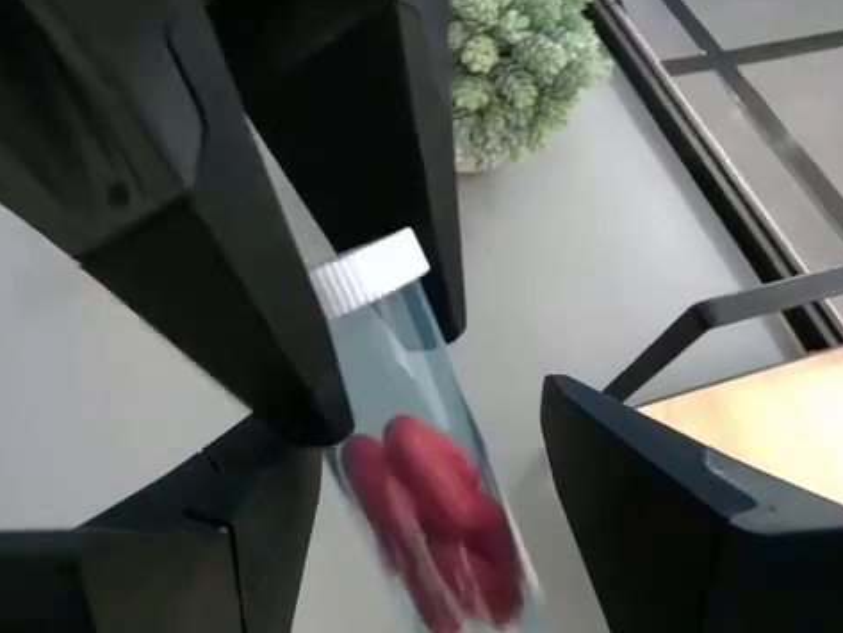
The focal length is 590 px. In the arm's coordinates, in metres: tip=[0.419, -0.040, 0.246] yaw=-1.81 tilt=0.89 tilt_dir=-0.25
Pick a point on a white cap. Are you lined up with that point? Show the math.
White cap: at (382, 266)
Where the gripper would land if lowered straight down: (445, 407)
Offset right in the image ≈ -0.012 m
Offset up in the image ≈ 0.003 m
Image right, in the arm's axes = (cos(yaw), sin(yaw)) = (cos(-1.81), sin(-1.81)) = (-0.237, -0.972)
Image up, in the arm's axes = (-sin(yaw), cos(yaw)) = (0.972, -0.237)
Move = offset right × image right + offset up × image up = -0.012 × (-0.237, -0.972) + 0.003 × (0.972, -0.237) = (0.006, 0.011) m
Goal = tip + move = (0.419, -0.040) + (0.006, 0.011) = (0.425, -0.029) m
Length of the move = √(0.006² + 0.011²) = 0.013 m
Lined up (within 0.02 m)? 0.013 < 0.02, so yes
